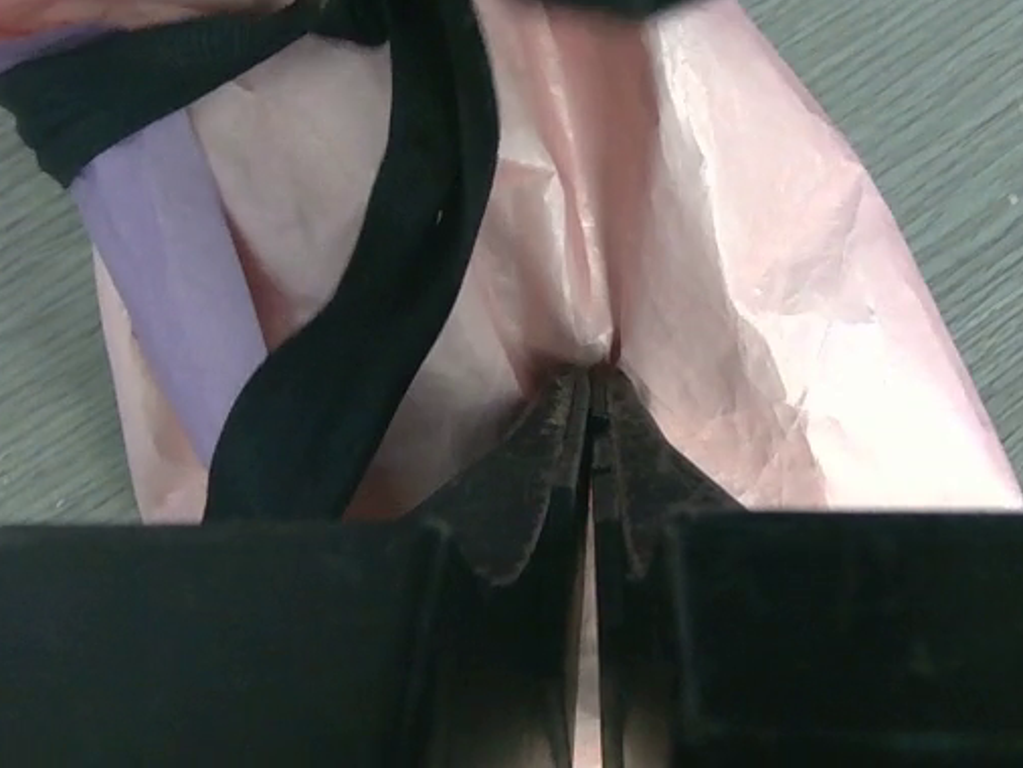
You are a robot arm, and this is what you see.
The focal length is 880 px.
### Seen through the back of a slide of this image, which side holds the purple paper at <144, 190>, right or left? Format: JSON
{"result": "right"}

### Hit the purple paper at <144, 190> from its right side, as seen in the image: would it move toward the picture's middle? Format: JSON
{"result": "no"}

